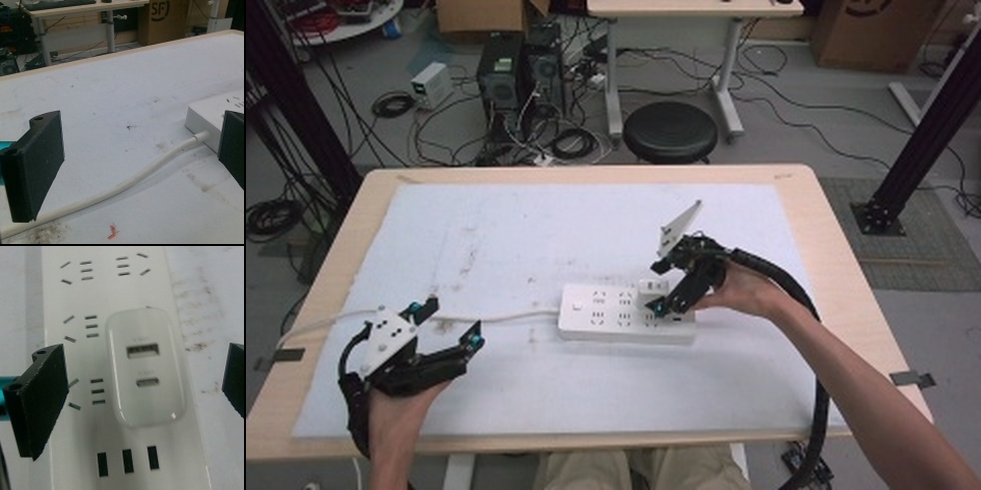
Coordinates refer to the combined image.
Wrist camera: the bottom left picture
Tell me if the white charger at <146, 368> would slide into a 3cm opening without touching the sides. Answer yes or no.

no

Give me a length estimate for the white charger at <146, 368>. Answer in centimeters.

7.3

how far away is the white power strip at <115, 293> from the camera in this shot
Answer in centimeters.

14.9

